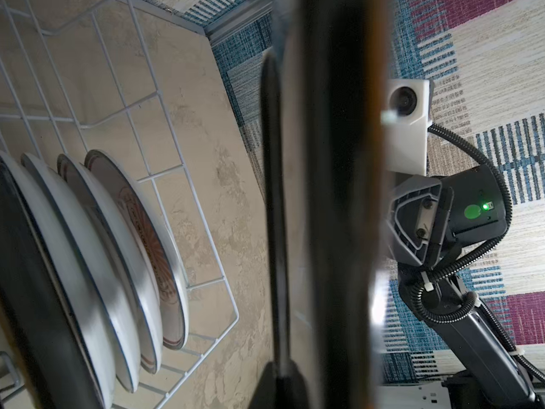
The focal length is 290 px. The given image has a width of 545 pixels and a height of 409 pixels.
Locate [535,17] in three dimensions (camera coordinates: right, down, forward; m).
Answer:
(0.483, -0.321, 0.481)

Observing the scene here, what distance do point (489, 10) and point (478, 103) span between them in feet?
0.51

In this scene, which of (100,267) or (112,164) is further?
(112,164)

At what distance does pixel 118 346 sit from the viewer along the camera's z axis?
0.619ft

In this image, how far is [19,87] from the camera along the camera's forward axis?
0.35 metres

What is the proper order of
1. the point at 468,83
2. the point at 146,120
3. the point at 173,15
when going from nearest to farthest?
1. the point at 146,120
2. the point at 468,83
3. the point at 173,15

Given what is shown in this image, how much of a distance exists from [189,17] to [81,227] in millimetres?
631

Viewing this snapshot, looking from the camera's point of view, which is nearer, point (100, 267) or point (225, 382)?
point (100, 267)

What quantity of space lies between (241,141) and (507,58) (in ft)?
1.91

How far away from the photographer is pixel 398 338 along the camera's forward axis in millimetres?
750

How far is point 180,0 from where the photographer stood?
0.61 metres

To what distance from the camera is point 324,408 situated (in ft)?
0.20

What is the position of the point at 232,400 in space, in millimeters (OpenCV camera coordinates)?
(-66, 318, 495)

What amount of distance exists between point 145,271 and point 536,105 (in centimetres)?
70.8

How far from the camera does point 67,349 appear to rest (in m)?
0.15

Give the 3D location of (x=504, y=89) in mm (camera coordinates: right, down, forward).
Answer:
(461, -212, 523)

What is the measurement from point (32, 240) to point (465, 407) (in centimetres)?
53.6

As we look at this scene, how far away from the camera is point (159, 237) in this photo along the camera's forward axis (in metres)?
0.23

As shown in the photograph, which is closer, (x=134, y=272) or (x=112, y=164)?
(x=134, y=272)

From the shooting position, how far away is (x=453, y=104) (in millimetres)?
567

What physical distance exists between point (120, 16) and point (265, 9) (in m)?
0.33

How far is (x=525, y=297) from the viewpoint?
0.59 meters

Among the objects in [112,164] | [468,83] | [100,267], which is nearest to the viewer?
[100,267]
